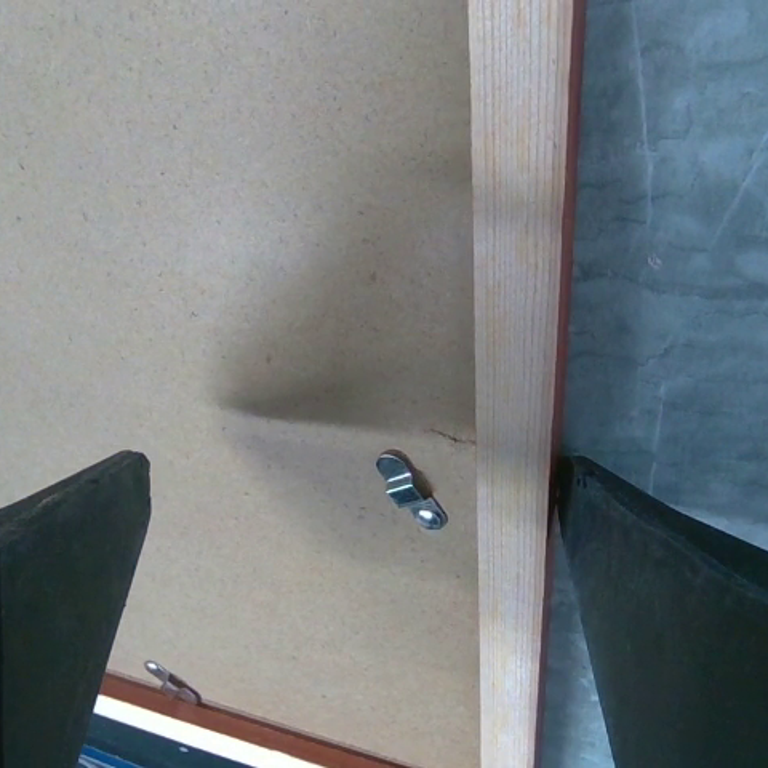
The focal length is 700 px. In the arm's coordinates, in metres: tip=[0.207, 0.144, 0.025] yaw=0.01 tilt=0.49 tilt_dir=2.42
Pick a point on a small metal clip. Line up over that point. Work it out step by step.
Small metal clip: pixel (407, 492)
Where the gripper would land: (371, 435)
Offset right in the picture: about 0.009 m
Offset up in the picture: about -0.013 m
Picture right, in the arm's axes = (cos(yaw), sin(yaw)) = (cos(0.01), sin(0.01)) = (1.000, 0.010)
Picture up, in the arm's axes = (-sin(yaw), cos(yaw)) = (-0.010, 1.000)
Move = offset right * picture right + offset up * picture up = 0.009 * (1.000, 0.010) + (-0.013) * (-0.010, 1.000) = (0.009, -0.013) m
New position = tip + move = (0.207, 0.144) + (0.009, -0.013) = (0.216, 0.131) m
Distance to move = sqrt(0.009^2 + (-0.013)^2) = 0.016 m
Lined up to begin with (within 0.02 m)? 0.016 < 0.02, so yes
